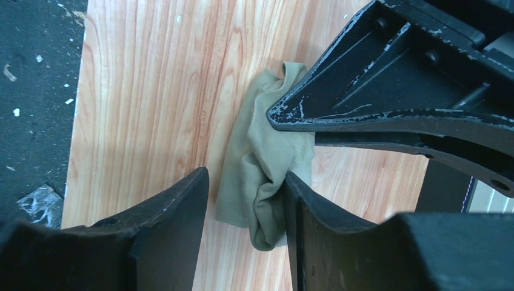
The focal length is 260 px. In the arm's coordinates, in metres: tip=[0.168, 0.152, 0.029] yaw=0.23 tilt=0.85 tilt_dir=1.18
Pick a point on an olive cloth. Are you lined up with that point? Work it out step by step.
Olive cloth: pixel (268, 151)
Spot straight below the gripper: (244, 175)
Error right in the image ≈ 0.008 m
Error up in the image ≈ 0.016 m
Image right, in the arm's axes = (cos(yaw), sin(yaw)) = (cos(0.23), sin(0.23)) = (0.974, 0.228)
Image up, in the arm's axes = (-sin(yaw), cos(yaw)) = (-0.228, 0.974)
Move = error right · image right + error up · image up = 0.008 · (0.974, 0.228) + 0.016 · (-0.228, 0.974) = (0.004, 0.017) m
Goal = tip + move = (0.168, 0.152) + (0.004, 0.017) = (0.172, 0.169) m
Distance to move = √(0.004² + 0.017²) = 0.017 m
Lined up (within 0.02 m)? 0.017 < 0.02, so yes
